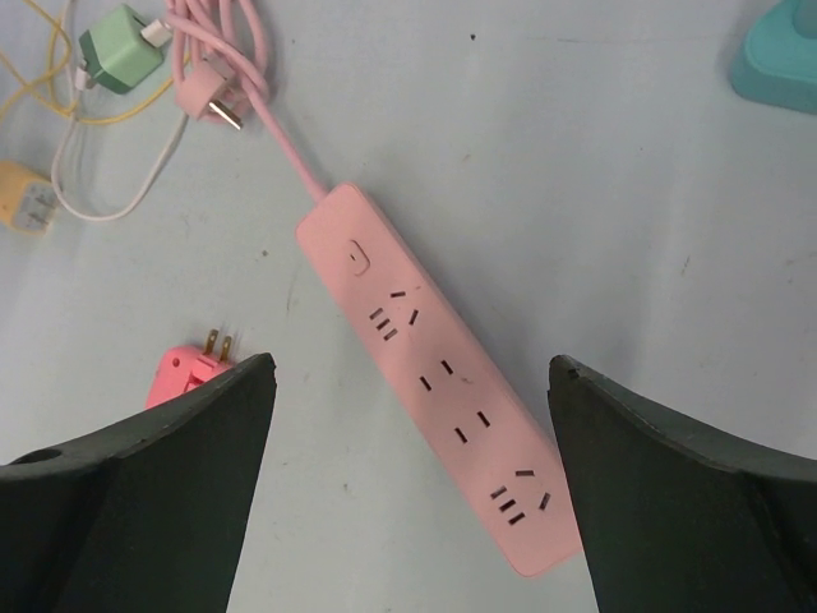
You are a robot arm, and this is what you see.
### Suppose the green plug at column 120, row 56 gets flicked horizontally so it leaves the picture as soon as possible. Does it go left or right?
A. right
B. left
B

### If someone viewed this photo upside down, would the yellow plug at column 27, row 194 look lower than the green plug at column 120, row 56 to them?
A. no
B. yes
A

